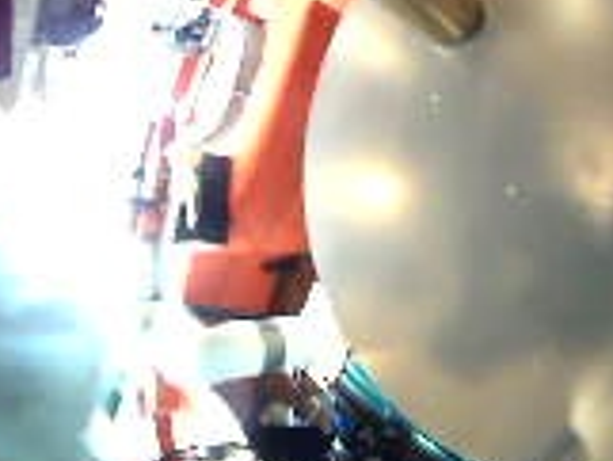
[request] Tell me the distance from the viewpoint to the spot at pixel [428, 74]. Report lengths in metres. Just the number.
[reply] 0.342
[request] Camera distance of the spot at pixel [218, 360]? Report lengths in metres. Just the number.
[reply] 0.443
[request] Which of the spot at pixel [123, 43] and the spot at pixel [428, 241] is at the greater distance from the camera?
[reply] spot at pixel [123, 43]
[request] Checking: how far is the spot at pixel [481, 165] from my camera right now? Report lengths in metres. Just the number.
[reply] 0.295
